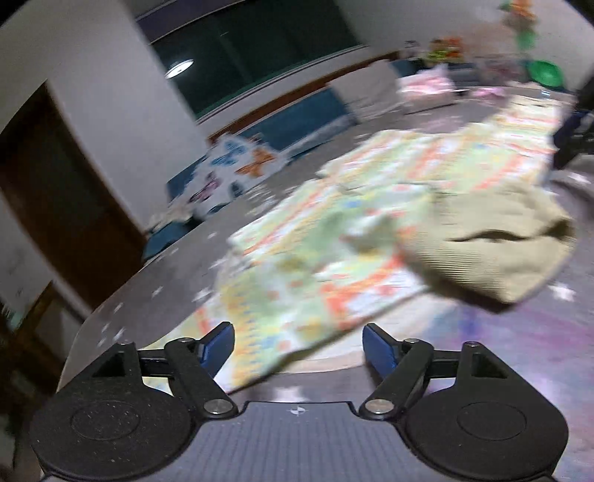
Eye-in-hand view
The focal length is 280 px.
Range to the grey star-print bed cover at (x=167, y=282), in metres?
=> 0.41 metres.
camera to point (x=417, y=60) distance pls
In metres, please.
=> 1.78 metres.
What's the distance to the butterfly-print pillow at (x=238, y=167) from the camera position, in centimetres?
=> 149 centimetres.
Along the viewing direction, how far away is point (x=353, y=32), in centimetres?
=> 229 centimetres.
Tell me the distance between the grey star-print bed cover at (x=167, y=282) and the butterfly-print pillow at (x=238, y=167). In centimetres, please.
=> 123 centimetres.
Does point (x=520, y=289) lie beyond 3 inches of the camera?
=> Yep.
